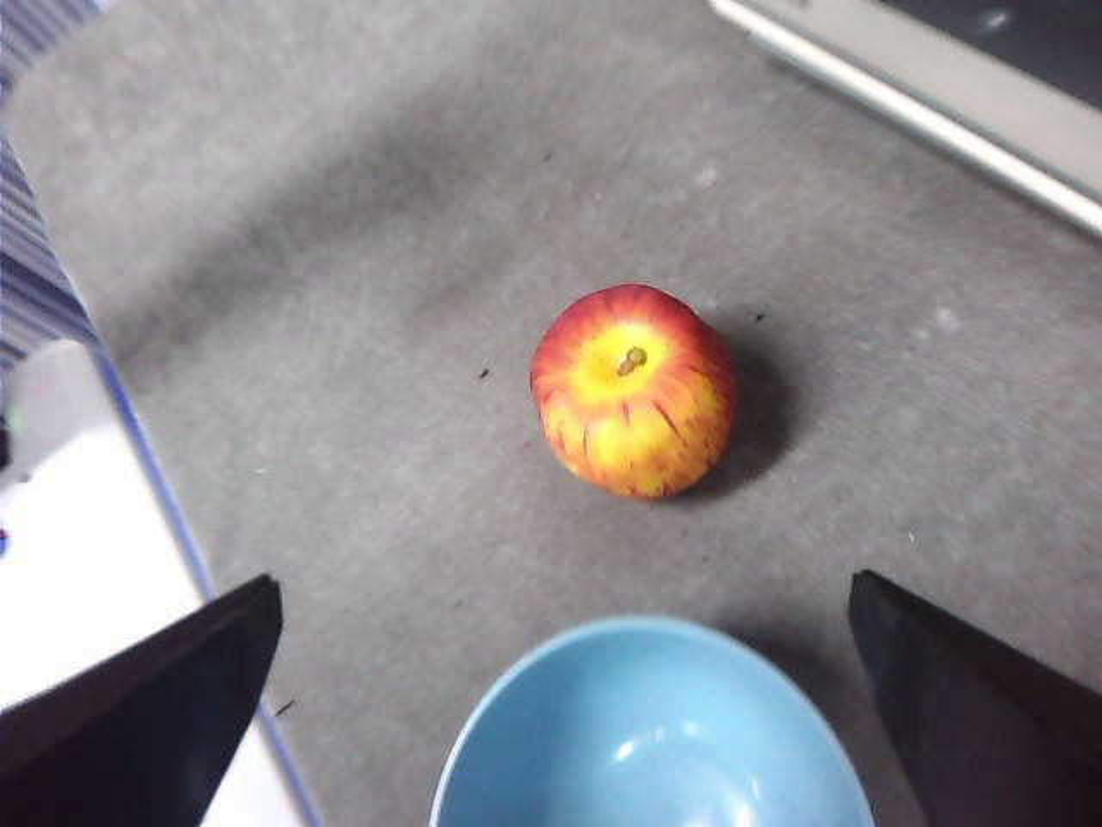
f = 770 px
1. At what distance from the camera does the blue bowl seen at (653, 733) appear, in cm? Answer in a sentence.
The distance between the lens and the blue bowl seen at (653, 733) is 26.3 centimeters.
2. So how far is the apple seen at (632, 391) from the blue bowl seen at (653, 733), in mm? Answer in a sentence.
The direct distance between the apple seen at (632, 391) and the blue bowl seen at (653, 733) works out to 115 millimeters.
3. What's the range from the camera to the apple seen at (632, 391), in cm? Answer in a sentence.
Looking through the camera, the apple seen at (632, 391) is about 25.4 centimeters away.
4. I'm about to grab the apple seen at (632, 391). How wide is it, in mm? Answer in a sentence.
The width across the apple seen at (632, 391) works out to 74 millimeters.
